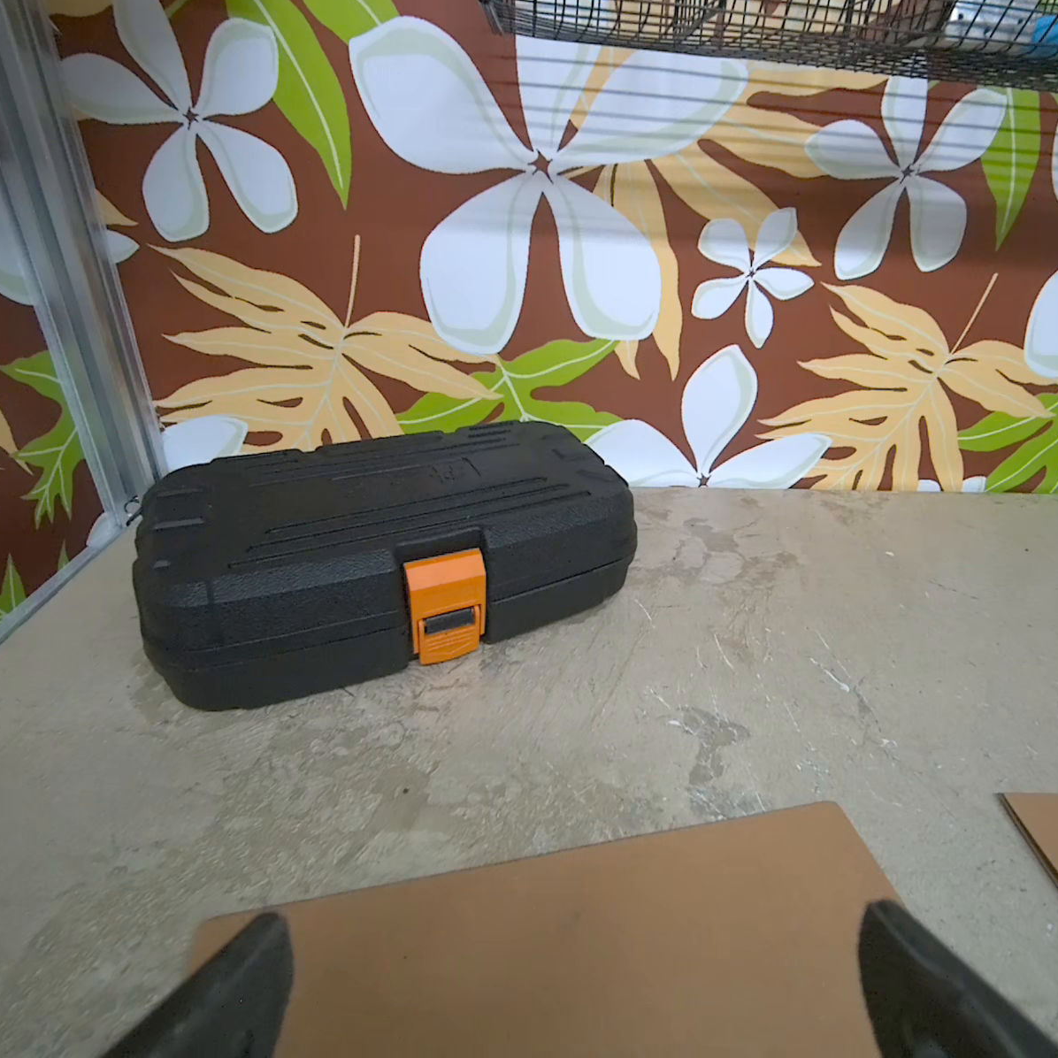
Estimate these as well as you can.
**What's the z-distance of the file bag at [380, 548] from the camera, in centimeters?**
Roughly 26.9 cm.

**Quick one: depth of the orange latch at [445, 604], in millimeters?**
Maybe 280 mm.

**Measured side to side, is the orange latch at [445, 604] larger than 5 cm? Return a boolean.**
false

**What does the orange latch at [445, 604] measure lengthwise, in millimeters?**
around 52 mm

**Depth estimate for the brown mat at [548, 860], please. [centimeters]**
It's roughly 22.1 cm from the lens.

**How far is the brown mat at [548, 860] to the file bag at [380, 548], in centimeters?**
Roughly 14.1 cm in a straight line.

